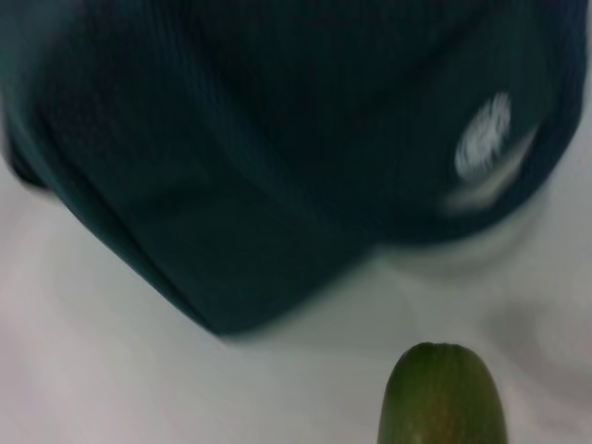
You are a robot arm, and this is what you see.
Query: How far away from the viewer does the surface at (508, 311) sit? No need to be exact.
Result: Roughly 28 cm.
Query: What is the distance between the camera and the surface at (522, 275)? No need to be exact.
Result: Roughly 28 cm.
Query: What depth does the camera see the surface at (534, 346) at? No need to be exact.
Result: Roughly 27 cm.
